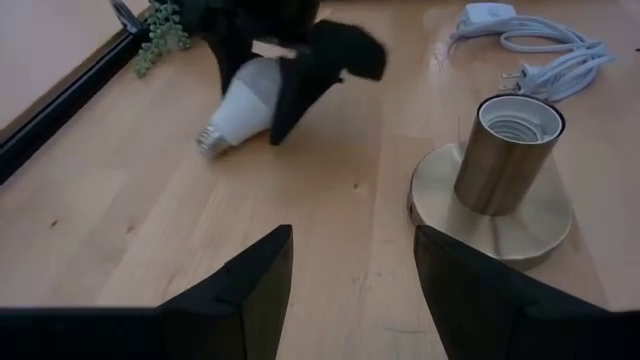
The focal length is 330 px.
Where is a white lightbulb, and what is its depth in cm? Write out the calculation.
Pixel: (245, 100)
Opposite edges: (225, 148), (276, 58)
Span in pixels = √((276 − 225)² + (148 − 58)²) = 103 px
Actual span ≈ 8.8 cm
Depth = focal length × actual span ÷ span in pixels = 330 × 8.8 ÷ 103 = 28.2 cm
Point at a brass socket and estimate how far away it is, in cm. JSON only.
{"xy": [505, 150], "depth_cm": 16.0}
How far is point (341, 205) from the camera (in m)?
0.235
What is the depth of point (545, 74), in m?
0.280
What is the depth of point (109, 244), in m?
0.237
